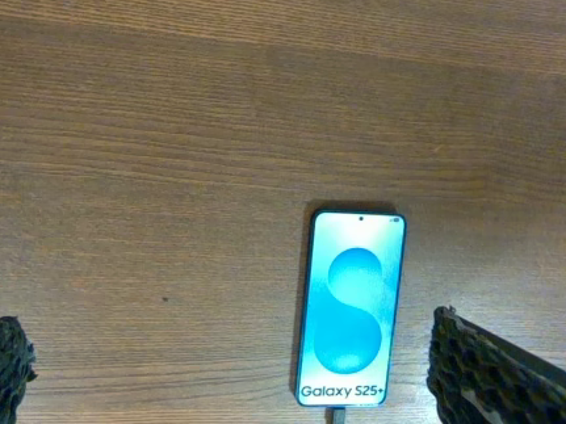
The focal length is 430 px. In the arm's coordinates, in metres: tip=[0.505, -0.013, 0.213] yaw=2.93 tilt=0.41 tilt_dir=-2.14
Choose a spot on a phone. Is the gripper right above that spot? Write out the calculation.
Phone: pixel (355, 257)
Where the gripper would land: (185, 211)
Offset right in the image ≈ 0.128 m
Offset up in the image ≈ -0.036 m
Image right, in the arm's axes = (cos(yaw), sin(yaw)) = (cos(2.93), sin(2.93)) = (-0.978, 0.210)
Image up, in the arm's axes = (-sin(yaw), cos(yaw)) = (-0.210, -0.978)
Move = offset right * image right + offset up * image up = 0.128 * (-0.978, 0.210) + (-0.036) * (-0.210, -0.978) = (-0.118, 0.062) m
New position = tip + move = (0.505, -0.013) + (-0.118, 0.062) = (0.387, 0.049) m
Length of the move = sqrt((-0.118)^2 + 0.062^2) = 0.133 m
Lined up (within 0.02 m)? 0.133 >= 0.02, so no
